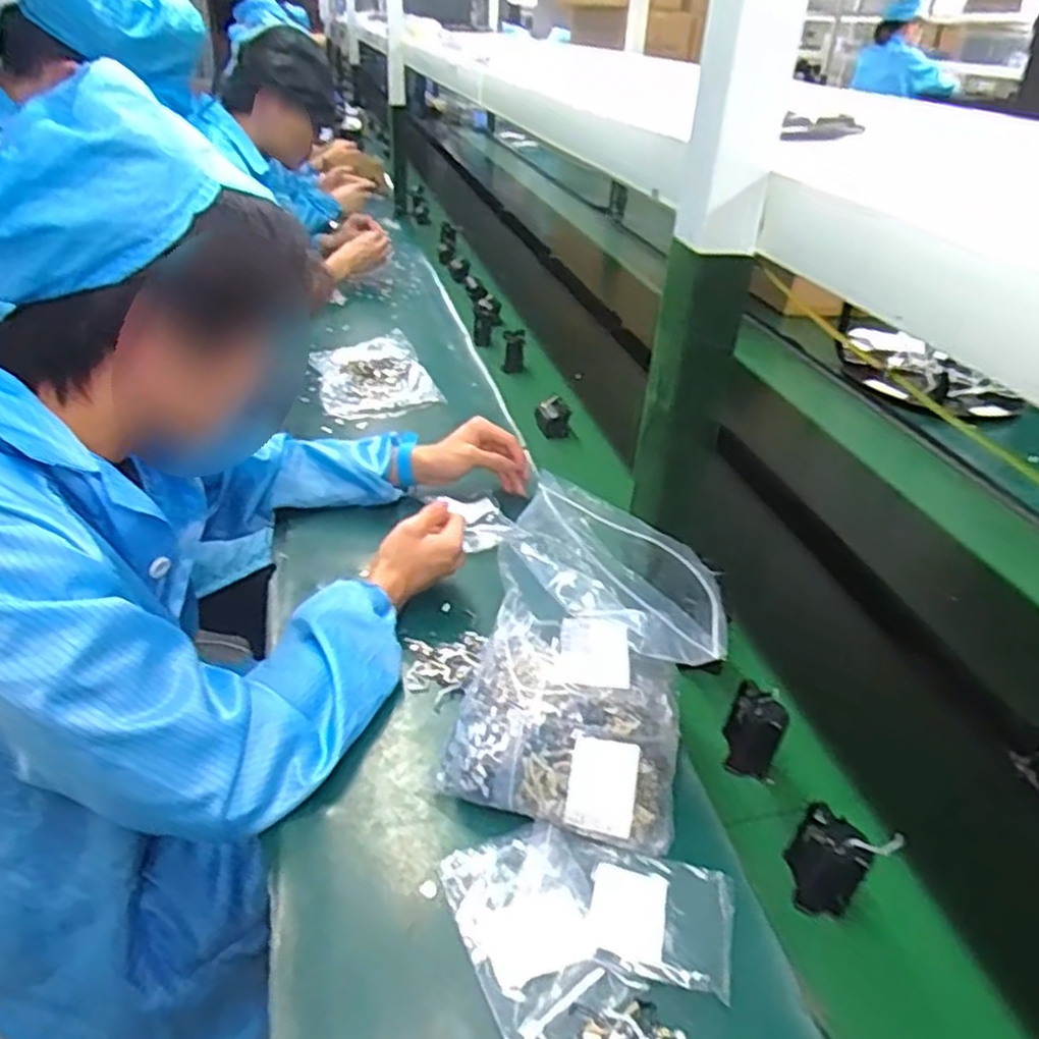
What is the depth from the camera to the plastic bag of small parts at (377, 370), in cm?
136.3
